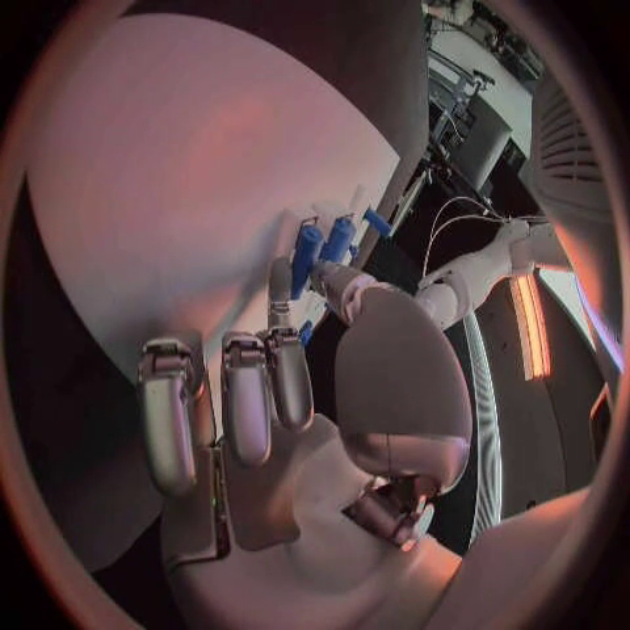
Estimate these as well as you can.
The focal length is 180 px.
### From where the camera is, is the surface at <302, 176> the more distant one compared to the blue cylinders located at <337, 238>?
No

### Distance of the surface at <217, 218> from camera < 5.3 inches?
Yes

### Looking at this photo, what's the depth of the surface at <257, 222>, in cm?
Approximately 9.1 centimeters

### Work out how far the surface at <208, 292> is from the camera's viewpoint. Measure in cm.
Approximately 8.7 centimeters

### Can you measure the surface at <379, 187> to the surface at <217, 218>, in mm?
Approximately 260 millimeters

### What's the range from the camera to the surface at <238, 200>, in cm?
Approximately 7.2 centimeters

